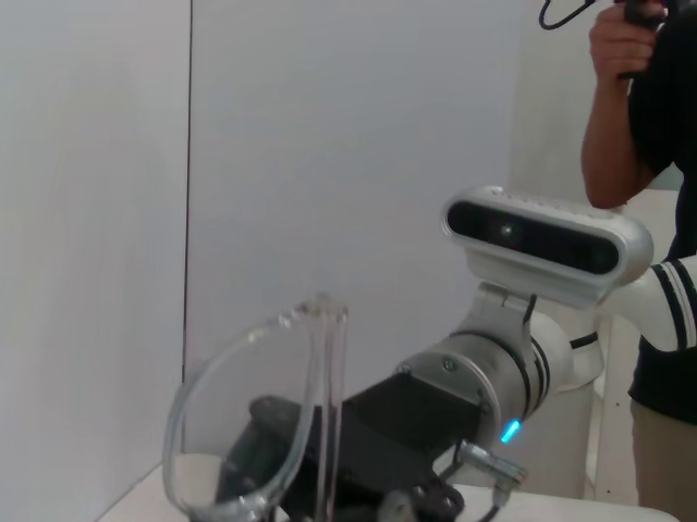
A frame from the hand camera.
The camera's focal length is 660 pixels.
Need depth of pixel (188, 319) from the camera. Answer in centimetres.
77.6
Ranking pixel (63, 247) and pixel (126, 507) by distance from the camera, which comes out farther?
pixel (126, 507)
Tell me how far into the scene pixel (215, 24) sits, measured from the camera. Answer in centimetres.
73.4
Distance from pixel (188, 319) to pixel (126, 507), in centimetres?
21.8
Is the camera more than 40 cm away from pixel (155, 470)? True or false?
True
